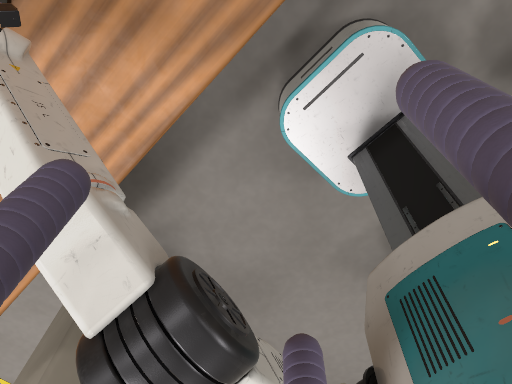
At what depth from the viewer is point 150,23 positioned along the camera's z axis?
2.058 ft

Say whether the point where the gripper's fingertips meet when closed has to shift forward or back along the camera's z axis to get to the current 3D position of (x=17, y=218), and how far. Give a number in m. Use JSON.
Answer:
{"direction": "back", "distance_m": 0.044}

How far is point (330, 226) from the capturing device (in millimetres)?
1833

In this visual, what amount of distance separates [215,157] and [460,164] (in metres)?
1.623

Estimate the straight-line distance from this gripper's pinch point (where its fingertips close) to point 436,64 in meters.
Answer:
0.073

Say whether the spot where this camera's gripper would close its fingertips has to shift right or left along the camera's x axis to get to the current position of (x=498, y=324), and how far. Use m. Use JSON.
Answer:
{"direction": "right", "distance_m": 0.255}

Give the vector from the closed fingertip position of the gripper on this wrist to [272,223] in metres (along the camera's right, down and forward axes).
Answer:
(0.076, 0.140, 1.695)

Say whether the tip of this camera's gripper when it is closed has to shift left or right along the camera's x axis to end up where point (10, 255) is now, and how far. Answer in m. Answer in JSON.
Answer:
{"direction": "left", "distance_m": 0.058}

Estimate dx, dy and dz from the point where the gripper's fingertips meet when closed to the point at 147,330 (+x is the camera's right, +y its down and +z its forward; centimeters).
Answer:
(-7.3, 8.2, 11.4)

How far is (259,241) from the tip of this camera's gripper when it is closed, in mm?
1765

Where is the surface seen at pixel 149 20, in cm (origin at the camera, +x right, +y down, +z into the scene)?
(-17.1, -27.6, 62.5)

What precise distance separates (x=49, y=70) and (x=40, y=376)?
107.7cm

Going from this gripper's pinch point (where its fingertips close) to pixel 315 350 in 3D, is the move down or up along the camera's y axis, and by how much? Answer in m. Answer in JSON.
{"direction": "down", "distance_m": 0.056}

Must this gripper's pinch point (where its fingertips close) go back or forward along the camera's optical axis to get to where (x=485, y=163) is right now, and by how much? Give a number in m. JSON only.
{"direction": "back", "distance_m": 0.076}

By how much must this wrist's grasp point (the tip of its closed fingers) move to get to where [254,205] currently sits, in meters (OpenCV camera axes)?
(-0.009, 0.054, 1.649)

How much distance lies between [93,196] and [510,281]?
1.448 ft

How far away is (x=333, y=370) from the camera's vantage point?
2350mm

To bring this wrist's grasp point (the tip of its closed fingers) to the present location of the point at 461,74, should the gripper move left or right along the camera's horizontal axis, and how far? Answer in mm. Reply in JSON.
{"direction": "right", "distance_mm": 46}

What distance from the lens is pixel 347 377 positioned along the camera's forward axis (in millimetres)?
2378

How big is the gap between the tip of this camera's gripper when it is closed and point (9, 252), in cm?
7.8
